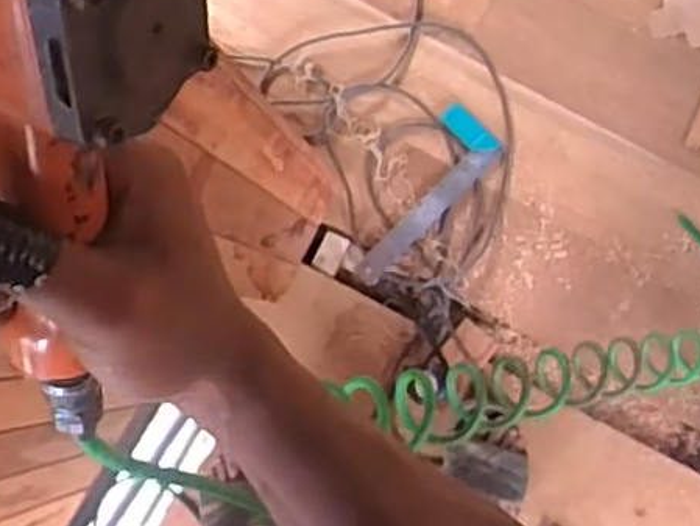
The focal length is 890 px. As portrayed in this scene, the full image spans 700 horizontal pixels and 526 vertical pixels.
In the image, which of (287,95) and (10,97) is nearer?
(10,97)

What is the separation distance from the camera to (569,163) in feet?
4.44

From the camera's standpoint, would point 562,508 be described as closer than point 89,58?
No

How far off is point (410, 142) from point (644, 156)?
0.36 meters

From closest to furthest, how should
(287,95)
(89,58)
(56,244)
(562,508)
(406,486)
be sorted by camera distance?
1. (89,58)
2. (56,244)
3. (406,486)
4. (562,508)
5. (287,95)

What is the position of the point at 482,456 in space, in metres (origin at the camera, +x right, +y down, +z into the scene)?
(0.191, 0.272, 1.299)

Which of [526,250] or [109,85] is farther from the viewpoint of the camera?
[526,250]

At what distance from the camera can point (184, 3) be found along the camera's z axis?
24.8cm

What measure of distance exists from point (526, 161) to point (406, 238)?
0.736ft

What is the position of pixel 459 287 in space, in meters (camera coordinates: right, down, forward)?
(0.170, 0.037, 1.385)

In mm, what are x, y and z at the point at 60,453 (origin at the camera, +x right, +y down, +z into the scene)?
(-366, 238, 1250)

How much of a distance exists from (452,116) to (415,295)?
287mm

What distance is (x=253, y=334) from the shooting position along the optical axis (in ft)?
1.15

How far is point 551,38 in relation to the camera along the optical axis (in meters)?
1.36

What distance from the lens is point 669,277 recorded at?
4.286ft

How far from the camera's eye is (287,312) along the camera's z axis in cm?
142.8

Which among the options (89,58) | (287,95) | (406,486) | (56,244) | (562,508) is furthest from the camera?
(287,95)

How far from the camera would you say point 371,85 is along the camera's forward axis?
1.43 metres

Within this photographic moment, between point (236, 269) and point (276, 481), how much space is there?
0.77 meters

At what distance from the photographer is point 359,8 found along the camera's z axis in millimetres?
1410

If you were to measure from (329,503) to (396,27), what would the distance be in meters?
1.15

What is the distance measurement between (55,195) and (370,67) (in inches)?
46.12

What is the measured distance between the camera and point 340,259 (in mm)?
1419
